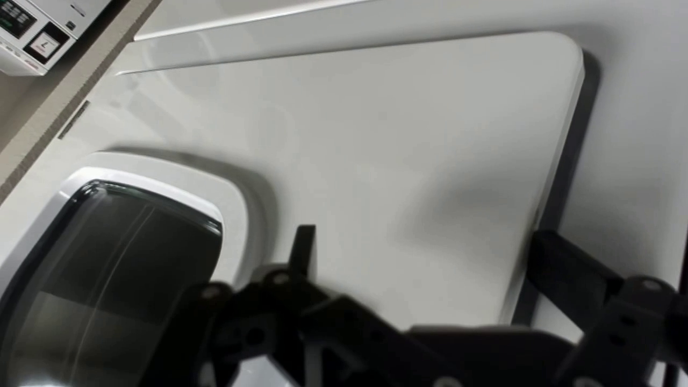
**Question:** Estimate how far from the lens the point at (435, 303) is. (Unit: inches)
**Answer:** About 6.4 inches.

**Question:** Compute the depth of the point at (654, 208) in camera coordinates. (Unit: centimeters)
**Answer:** Estimated at 15.5 centimeters.

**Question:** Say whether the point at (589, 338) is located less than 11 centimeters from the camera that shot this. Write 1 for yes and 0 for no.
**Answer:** 1

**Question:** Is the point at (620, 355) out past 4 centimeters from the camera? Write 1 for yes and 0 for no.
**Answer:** 1

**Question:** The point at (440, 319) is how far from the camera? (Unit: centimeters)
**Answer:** That's 15.9 centimeters.

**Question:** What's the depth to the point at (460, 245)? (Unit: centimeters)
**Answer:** Its depth is about 17.1 centimeters.

